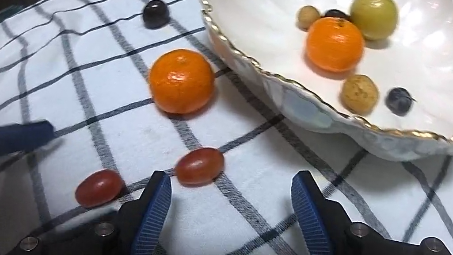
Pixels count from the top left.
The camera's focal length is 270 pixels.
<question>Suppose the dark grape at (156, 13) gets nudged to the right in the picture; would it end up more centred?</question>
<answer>yes</answer>
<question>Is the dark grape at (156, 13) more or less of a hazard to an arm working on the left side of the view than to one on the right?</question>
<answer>more</answer>
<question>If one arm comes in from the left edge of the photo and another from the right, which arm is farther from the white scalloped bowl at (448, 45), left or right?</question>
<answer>left</answer>
